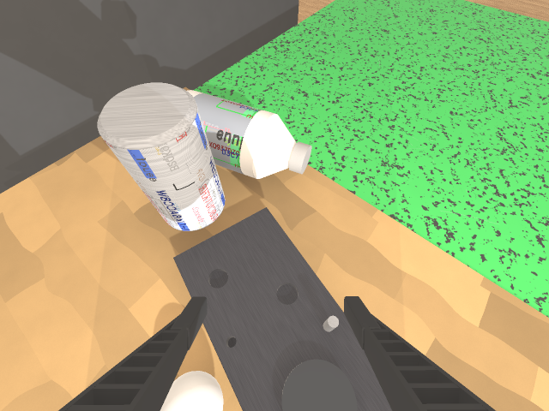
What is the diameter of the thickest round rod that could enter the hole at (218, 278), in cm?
1.7 centimetres
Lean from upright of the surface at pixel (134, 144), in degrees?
43°
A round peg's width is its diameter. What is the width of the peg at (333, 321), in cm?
0.8 centimetres
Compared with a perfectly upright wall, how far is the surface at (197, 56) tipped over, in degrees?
0°
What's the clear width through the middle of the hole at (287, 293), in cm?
1.7 centimetres
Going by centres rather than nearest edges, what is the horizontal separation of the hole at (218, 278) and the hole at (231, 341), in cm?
5.0 centimetres
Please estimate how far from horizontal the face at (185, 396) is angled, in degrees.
21°
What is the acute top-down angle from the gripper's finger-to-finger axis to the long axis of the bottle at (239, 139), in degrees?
24°
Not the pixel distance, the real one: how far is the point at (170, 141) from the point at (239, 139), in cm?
8.9 centimetres
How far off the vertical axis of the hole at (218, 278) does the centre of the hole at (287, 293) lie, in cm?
5.9 centimetres
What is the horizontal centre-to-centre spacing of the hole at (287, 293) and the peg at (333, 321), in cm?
3.9 centimetres
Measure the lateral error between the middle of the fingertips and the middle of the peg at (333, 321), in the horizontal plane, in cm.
4.0 centimetres
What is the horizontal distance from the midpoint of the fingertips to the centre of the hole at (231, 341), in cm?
3.6 centimetres
